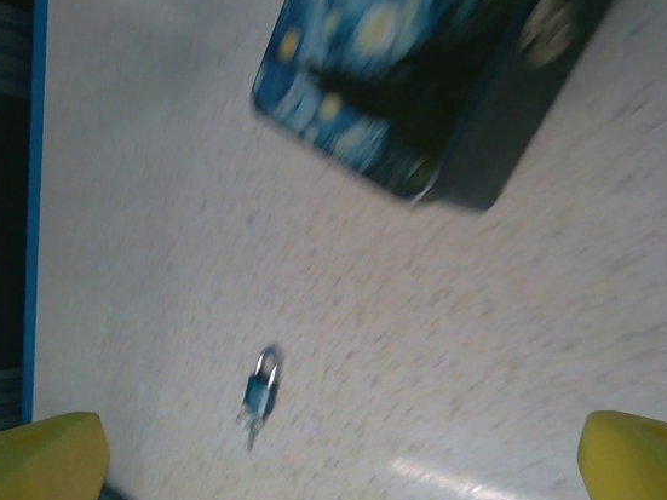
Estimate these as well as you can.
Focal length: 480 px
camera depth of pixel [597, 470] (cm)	8.7
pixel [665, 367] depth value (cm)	19.8
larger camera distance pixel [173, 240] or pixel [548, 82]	pixel [173, 240]
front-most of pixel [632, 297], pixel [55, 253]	pixel [632, 297]
